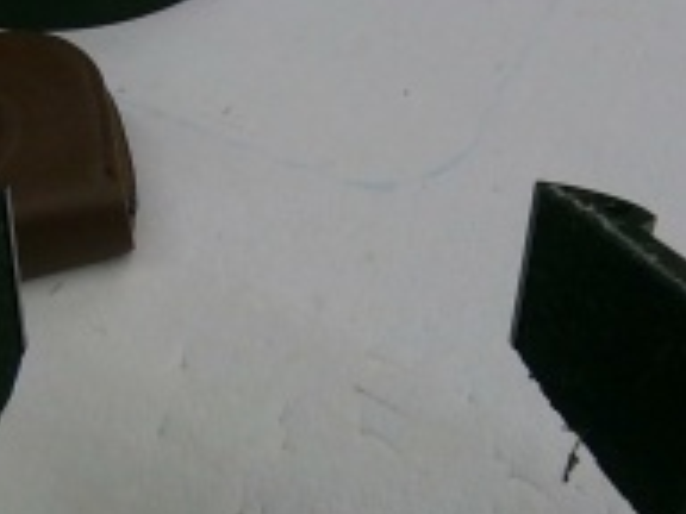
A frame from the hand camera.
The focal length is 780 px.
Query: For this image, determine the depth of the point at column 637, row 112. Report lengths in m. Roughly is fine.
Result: 0.27m.
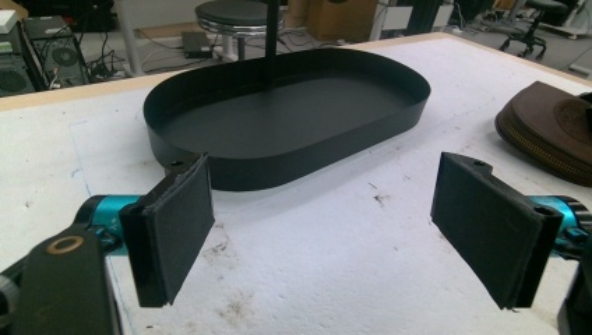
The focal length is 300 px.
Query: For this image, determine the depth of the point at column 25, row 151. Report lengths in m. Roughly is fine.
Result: 0.23m.
